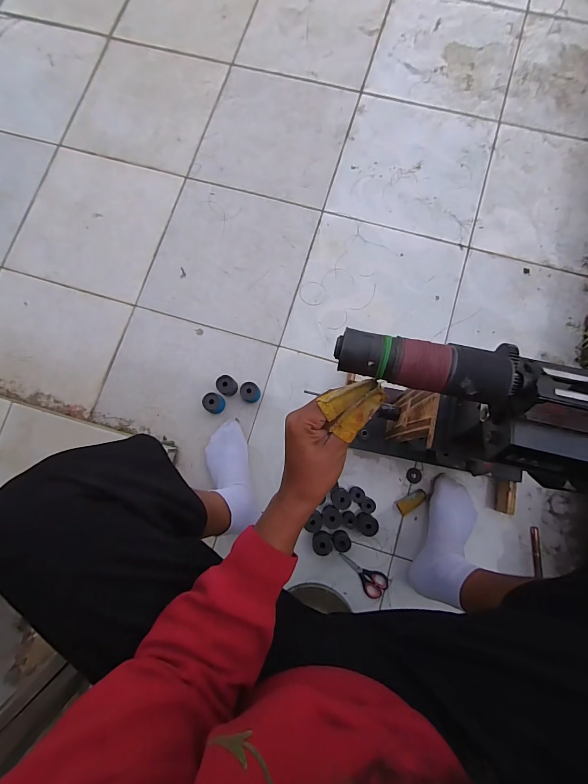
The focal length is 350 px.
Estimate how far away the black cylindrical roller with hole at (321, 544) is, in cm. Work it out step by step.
Edges: (322, 530), (322, 556)
Real span ≈ 5.9 cm
Apparent span = 556 - 530 = 26 px
Depth = focal length · real span / apparent span = 350 · 5.9 / 26 = 79.4 cm
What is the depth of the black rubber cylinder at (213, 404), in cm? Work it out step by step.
Edges: (201, 402), (225, 402)
Real span ≈ 5.9 cm
Apparent span = 225 - 201 = 24 px
Depth = focal length · real span / apparent span = 350 · 5.9 / 24 = 86.0 cm
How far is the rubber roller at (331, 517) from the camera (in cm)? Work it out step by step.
Edges: (330, 504), (330, 529)
Real span ≈ 5.6 cm
Apparent span = 529 - 504 = 25 px
Depth = focal length · real span / apparent span = 350 · 5.6 / 25 = 78.4 cm
